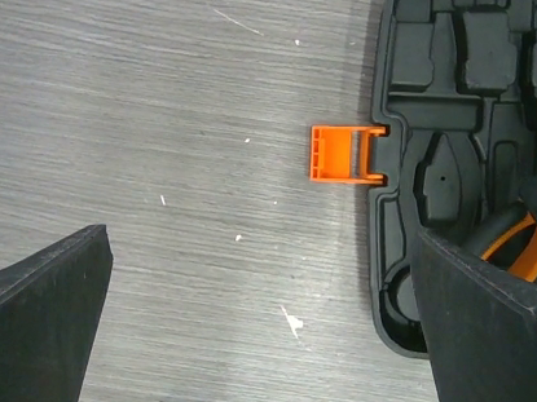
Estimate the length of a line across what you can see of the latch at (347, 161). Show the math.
Physical size ≈ 3.6 cm
Opposite edges: (347, 183), (349, 126)
Apparent size = √((349 - 347)² + (183 - 126)²) = 57 px
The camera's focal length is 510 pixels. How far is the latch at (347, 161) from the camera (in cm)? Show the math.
Depth = focal length · physical size / apparent size = 510 · 3.6 / 57 = 32.2 cm
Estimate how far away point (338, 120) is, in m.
0.34
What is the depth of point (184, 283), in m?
0.34
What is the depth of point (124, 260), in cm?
34.3
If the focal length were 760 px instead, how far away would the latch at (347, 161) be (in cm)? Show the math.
Depth = focal length · physical size / apparent size = 760 · 3.6 / 57 = 48.0 cm
